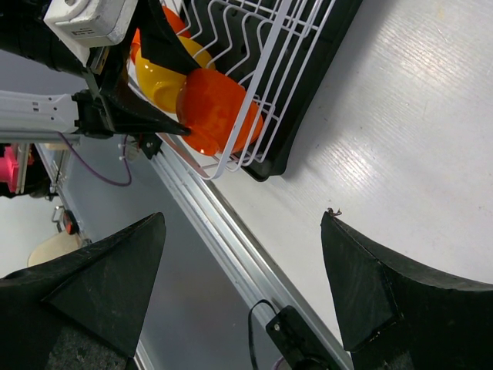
Horizontally, the yellow bowl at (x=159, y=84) is offset from the gripper to the left.
The approach depth from the fingertips to the yellow bowl is about 0.26 m.
